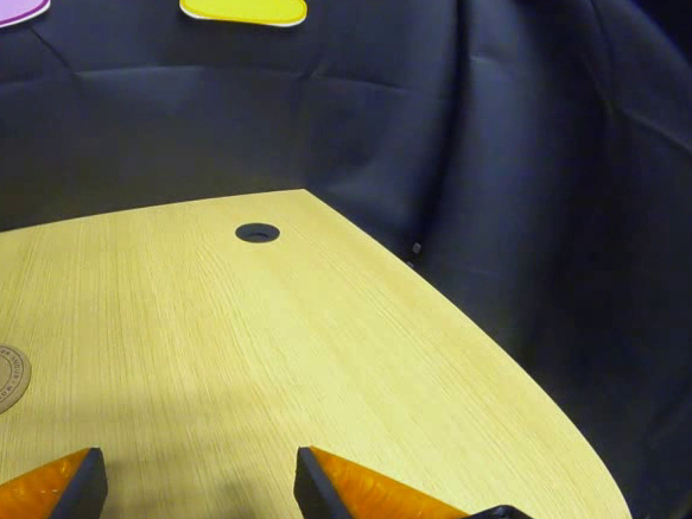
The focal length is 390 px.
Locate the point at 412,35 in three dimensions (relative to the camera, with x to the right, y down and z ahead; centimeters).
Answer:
(14.7, -39.0, 50.4)

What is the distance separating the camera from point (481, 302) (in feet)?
2.00

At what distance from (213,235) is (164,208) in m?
0.13

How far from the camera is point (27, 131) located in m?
0.32

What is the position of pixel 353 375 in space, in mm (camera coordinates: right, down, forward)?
(10, 98, 280)

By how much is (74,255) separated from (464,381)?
45.1cm

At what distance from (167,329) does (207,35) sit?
401 mm

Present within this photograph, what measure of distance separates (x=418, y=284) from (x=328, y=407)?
205mm

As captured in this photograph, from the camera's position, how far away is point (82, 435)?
17.7cm

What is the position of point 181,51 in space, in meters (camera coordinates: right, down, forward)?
(-0.170, -0.299, 0.377)

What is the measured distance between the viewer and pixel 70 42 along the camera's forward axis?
28.7cm

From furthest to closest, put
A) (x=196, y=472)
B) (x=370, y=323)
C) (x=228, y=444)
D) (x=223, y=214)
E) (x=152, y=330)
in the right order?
(x=223, y=214) > (x=370, y=323) > (x=152, y=330) > (x=228, y=444) > (x=196, y=472)

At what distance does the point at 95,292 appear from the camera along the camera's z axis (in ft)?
1.04

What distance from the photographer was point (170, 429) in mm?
202

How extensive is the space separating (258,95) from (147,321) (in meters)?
0.37

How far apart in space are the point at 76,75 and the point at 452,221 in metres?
0.57

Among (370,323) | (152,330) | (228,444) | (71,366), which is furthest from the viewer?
(370,323)

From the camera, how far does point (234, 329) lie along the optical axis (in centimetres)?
30.6

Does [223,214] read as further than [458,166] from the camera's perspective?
No

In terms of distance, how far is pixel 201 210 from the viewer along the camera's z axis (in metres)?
0.53

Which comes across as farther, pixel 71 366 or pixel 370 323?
pixel 370 323

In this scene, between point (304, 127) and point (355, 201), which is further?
point (355, 201)

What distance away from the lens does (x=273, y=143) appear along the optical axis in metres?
0.54
